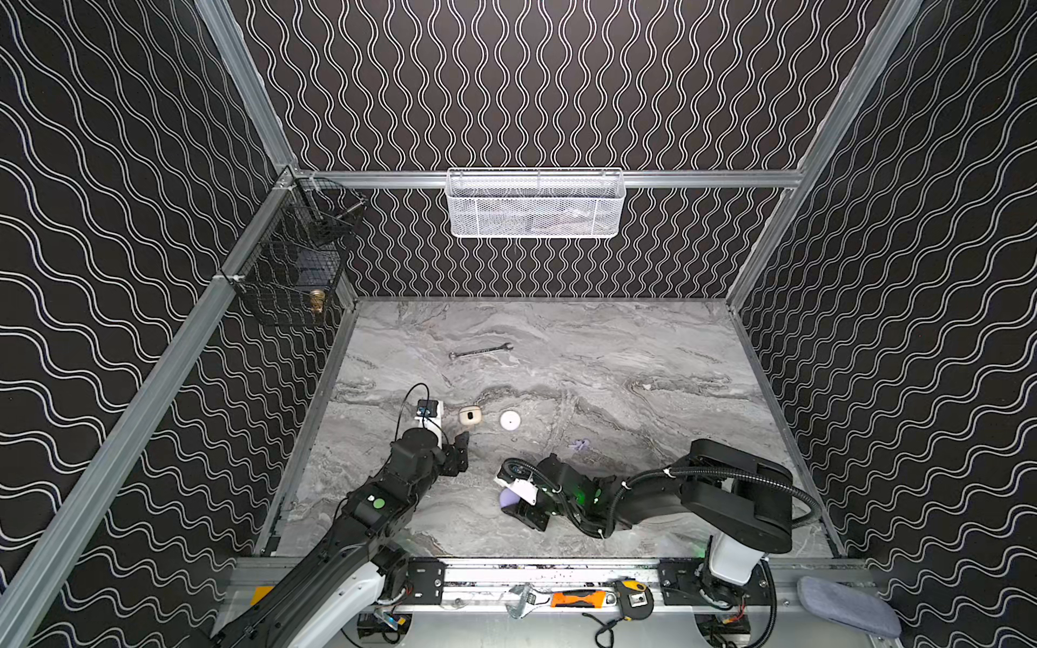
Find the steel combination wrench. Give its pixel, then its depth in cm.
(504, 344), 111.8 cm
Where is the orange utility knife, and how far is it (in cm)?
(598, 599), 73.5 cm
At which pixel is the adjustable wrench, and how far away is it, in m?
(517, 599), 0.738 m
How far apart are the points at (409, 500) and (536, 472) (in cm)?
19.9
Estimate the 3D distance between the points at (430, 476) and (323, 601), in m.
0.226
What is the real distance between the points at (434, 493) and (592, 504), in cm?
36.6
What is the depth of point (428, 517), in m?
0.849
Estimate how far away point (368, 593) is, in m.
0.615
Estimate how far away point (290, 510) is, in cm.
85.7
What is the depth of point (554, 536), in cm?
81.7
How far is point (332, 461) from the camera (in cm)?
91.1
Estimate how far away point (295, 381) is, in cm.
98.0
